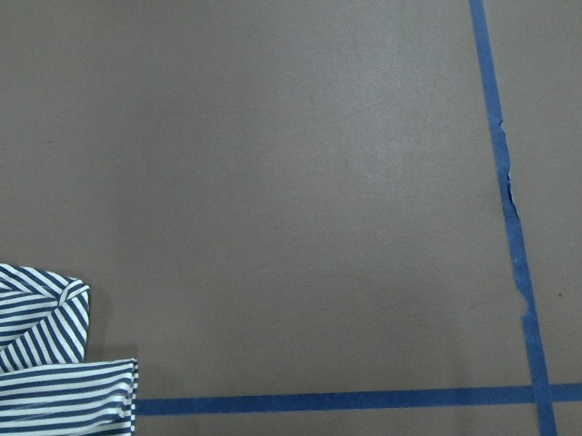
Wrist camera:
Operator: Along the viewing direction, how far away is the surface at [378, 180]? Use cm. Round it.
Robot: 29
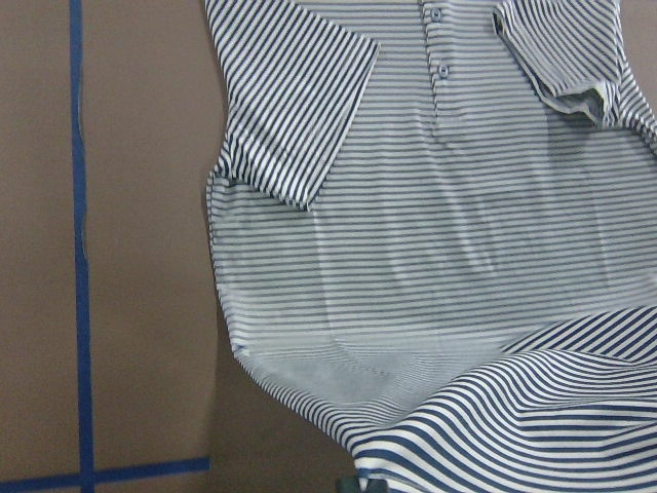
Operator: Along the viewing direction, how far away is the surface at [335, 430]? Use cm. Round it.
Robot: 21
